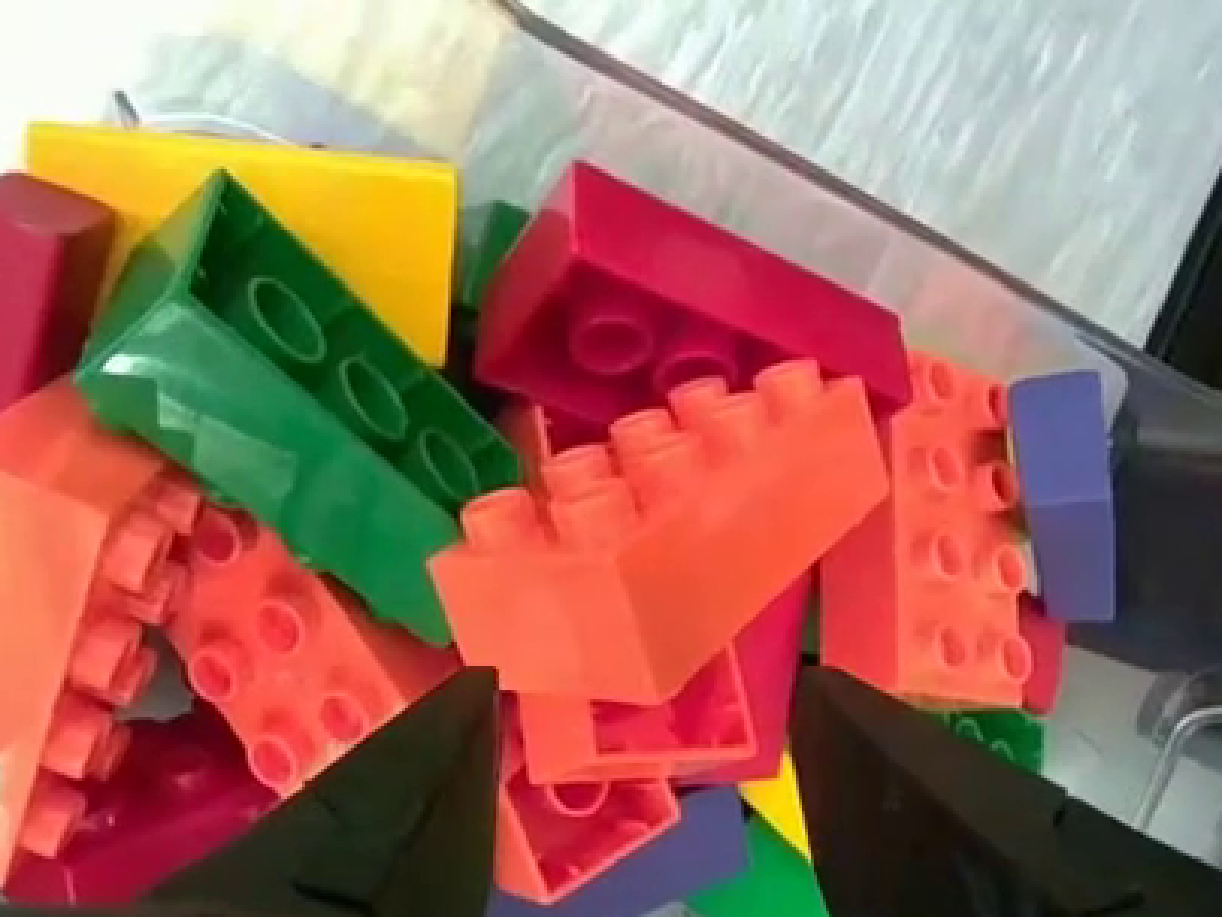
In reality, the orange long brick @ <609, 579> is 0.035m wide.
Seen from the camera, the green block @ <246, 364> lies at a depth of 0.114m.
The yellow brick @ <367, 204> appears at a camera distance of 0.143m.
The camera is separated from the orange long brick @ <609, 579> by 0.117m.
